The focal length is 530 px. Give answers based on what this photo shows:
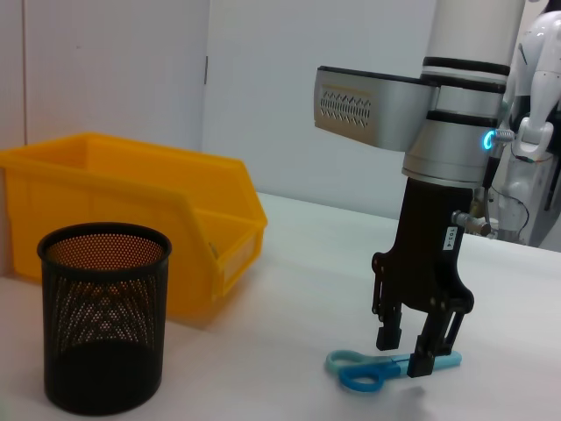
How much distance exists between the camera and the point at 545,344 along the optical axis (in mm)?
506

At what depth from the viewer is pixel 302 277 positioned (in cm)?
58.0

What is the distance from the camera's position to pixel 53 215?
0.469 meters

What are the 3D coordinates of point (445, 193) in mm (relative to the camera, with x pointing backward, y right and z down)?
(-341, 109, -12)

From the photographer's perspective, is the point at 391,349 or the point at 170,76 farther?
the point at 170,76

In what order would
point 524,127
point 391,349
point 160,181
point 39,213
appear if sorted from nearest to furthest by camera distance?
point 391,349 → point 39,213 → point 160,181 → point 524,127

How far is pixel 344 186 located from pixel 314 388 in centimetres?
48.4

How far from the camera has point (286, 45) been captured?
0.807 m

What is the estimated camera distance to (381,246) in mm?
702

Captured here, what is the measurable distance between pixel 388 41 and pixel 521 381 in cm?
50.3

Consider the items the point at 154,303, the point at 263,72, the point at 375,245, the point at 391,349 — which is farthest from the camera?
the point at 263,72

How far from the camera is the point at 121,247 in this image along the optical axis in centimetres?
38.8

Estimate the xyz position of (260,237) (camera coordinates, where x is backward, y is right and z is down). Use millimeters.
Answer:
(-547, -14, 25)

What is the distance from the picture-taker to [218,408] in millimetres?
366

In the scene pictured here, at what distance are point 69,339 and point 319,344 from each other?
20.9cm

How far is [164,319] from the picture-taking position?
37.0 centimetres

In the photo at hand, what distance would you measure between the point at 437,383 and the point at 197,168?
0.999 ft

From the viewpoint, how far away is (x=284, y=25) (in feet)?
2.623

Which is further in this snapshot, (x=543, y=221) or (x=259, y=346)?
(x=543, y=221)

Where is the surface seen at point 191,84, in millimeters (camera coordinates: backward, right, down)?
(-822, -127, -197)

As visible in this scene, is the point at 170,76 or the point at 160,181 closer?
the point at 160,181

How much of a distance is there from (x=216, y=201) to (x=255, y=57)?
0.353 metres

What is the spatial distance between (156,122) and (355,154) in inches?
11.91
